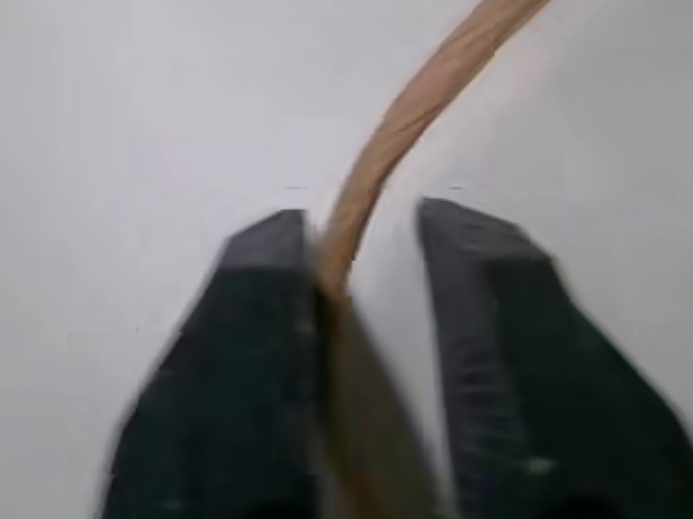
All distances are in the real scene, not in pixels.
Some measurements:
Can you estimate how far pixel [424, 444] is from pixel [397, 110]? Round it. roughly 4 centimeters
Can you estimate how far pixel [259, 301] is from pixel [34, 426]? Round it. roughly 5 centimeters
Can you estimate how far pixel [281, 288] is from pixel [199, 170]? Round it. roughly 4 centimeters
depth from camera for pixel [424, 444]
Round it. 10 centimeters.
